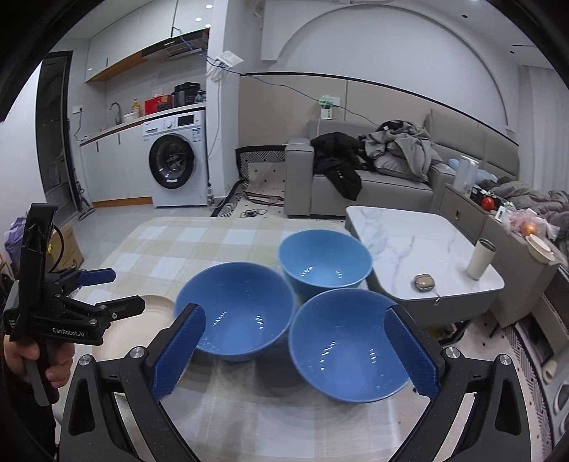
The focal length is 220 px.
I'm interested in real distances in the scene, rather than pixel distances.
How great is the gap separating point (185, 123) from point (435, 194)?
2039 mm

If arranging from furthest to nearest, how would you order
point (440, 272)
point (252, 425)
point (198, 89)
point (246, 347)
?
point (198, 89), point (440, 272), point (246, 347), point (252, 425)

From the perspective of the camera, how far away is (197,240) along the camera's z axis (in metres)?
0.547

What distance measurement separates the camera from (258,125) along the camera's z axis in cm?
188.3

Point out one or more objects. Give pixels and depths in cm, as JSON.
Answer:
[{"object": "white marble table", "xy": [420, 245], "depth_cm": 73.5}]

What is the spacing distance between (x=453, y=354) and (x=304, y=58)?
2.313m

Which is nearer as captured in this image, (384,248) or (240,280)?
(240,280)

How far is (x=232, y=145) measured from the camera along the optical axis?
5.851 feet

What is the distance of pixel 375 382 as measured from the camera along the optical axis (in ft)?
0.766

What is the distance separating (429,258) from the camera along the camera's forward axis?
26.15 inches

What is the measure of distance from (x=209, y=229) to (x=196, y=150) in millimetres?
1262

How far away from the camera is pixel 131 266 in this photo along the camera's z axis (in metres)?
0.443

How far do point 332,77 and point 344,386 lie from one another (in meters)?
2.252

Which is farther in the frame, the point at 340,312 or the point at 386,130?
the point at 386,130

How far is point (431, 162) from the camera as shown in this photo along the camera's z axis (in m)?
1.460

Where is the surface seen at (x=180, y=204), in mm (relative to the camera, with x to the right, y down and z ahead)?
(-1017, -372, 1745)

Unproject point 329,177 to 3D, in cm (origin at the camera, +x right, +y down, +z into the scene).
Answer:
(24.1, -47.1, 143.1)

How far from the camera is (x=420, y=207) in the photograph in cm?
150.3
